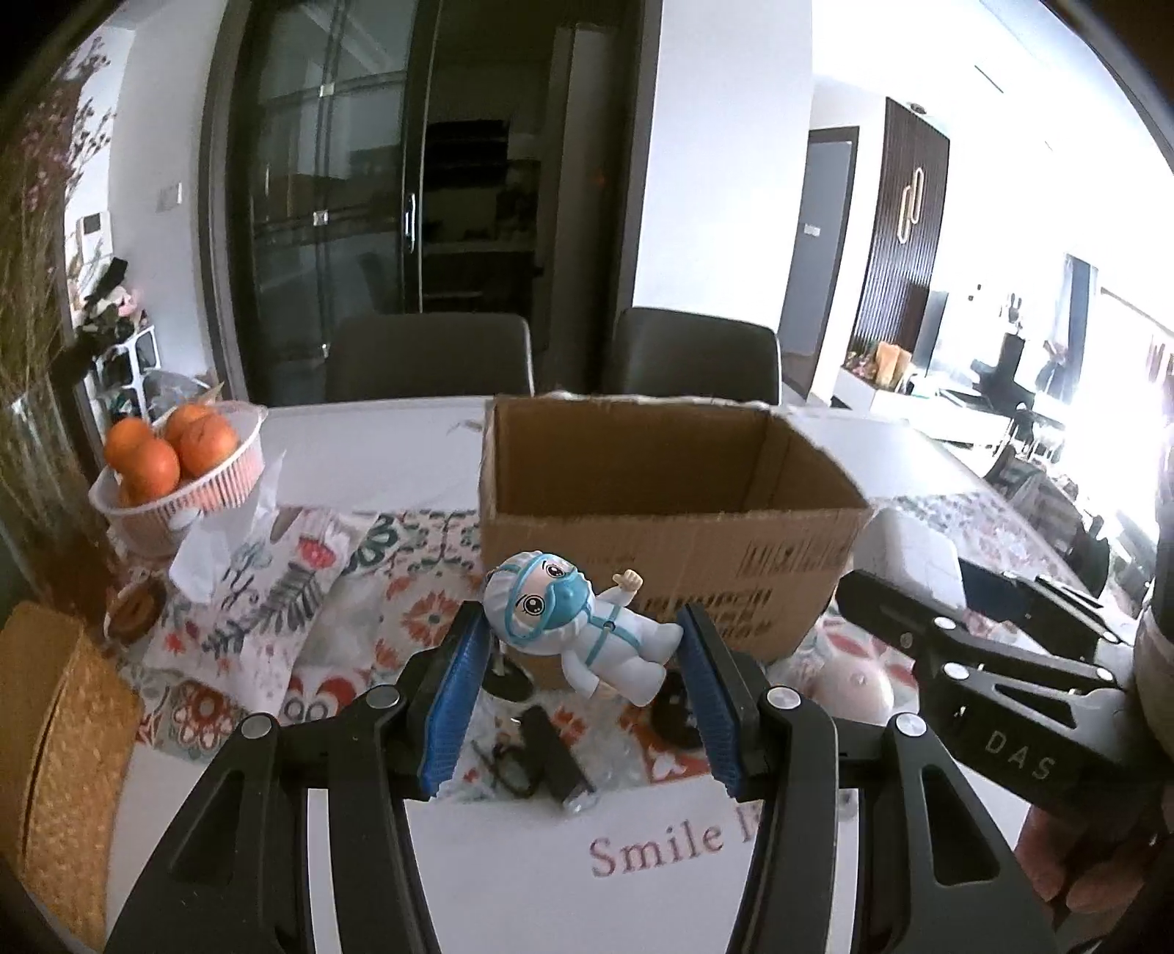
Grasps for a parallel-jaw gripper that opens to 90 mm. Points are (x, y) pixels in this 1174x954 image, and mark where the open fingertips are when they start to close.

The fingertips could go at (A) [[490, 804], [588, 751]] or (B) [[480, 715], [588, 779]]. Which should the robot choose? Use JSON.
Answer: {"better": "A", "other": "blocked"}

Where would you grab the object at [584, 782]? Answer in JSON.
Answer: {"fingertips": [[483, 748], [608, 805]]}

